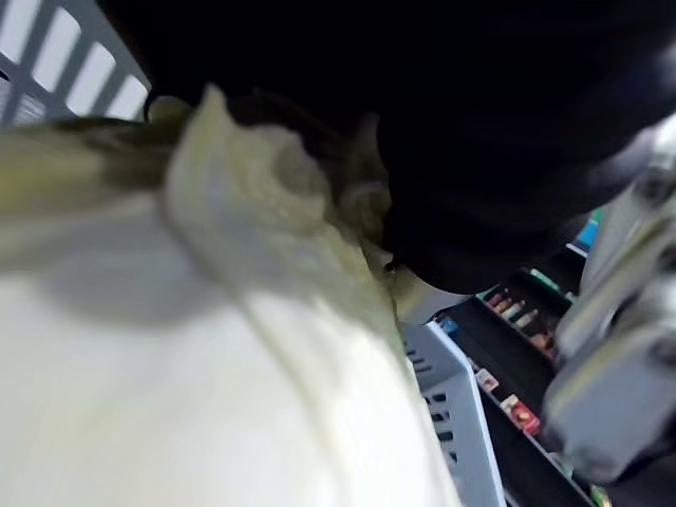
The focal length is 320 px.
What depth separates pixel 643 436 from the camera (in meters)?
0.11

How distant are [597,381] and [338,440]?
0.288 feet

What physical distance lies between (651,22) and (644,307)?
0.08m

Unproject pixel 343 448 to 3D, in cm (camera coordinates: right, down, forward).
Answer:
(-0.1, 5.1, 8.9)

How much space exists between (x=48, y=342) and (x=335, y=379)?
0.08 m

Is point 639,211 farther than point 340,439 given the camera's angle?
Yes

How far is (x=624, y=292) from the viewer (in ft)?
0.38

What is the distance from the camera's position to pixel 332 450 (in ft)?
0.29

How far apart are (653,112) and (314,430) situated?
12.0 centimetres

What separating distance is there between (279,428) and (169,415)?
0.089 ft

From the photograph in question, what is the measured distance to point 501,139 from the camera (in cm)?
6.8

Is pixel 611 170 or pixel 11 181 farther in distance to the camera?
pixel 11 181

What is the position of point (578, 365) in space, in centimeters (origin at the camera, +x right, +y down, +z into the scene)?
(8.1, 3.5, 11.3)

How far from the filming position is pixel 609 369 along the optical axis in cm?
10.3

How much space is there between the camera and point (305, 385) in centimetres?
10.2

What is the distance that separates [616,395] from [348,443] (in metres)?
0.09

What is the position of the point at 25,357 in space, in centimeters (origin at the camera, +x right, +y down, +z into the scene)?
(-7.7, 2.2, 7.6)

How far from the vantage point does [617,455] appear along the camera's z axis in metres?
0.10

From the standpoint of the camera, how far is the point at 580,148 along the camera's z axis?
6.4 cm

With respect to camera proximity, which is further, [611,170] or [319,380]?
[319,380]

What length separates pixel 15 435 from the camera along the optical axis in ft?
0.22
